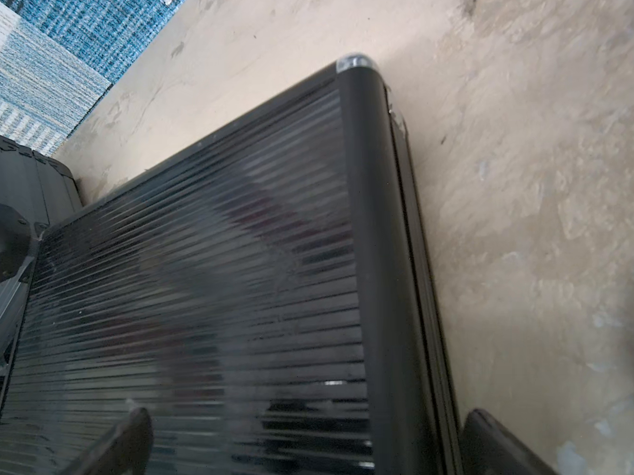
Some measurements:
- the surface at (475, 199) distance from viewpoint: 16cm
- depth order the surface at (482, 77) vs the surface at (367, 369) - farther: the surface at (482, 77)
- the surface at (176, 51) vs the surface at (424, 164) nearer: the surface at (424, 164)
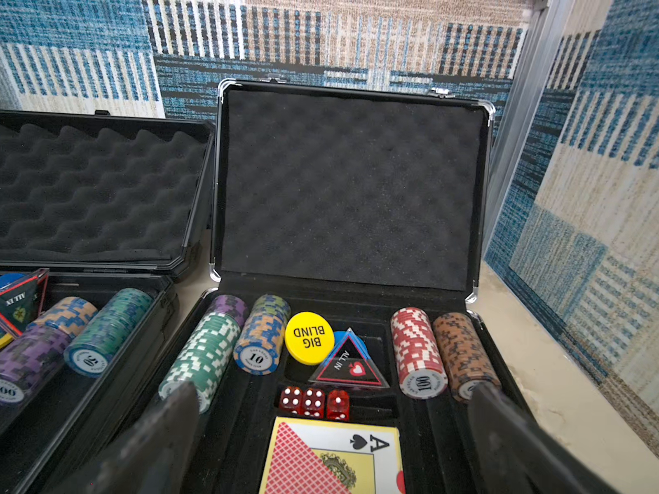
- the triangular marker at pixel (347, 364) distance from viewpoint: 25cm
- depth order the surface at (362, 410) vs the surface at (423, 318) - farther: the surface at (423, 318)
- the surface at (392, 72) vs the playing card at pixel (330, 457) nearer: the playing card at pixel (330, 457)
